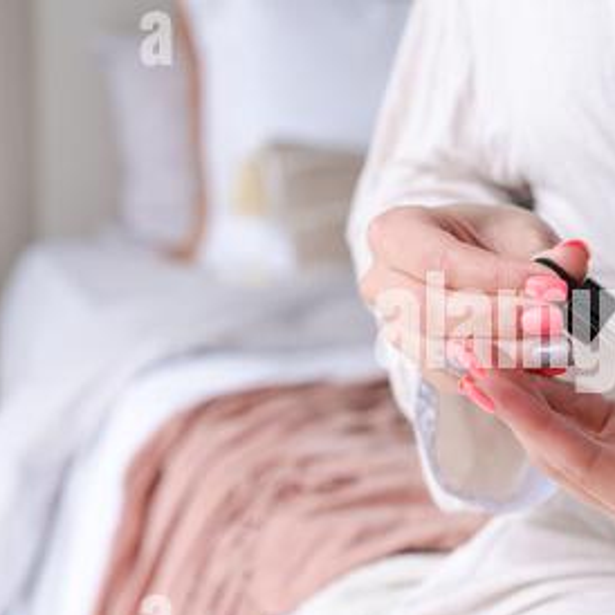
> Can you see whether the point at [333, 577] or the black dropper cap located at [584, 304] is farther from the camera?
The point at [333, 577] is the farther one.
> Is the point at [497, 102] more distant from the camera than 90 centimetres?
yes
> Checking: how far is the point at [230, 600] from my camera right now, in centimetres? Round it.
The point at [230, 600] sits about 130 centimetres away.
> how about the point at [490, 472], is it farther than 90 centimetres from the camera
yes
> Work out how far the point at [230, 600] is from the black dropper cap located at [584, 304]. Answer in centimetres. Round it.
They're about 46 centimetres apart.
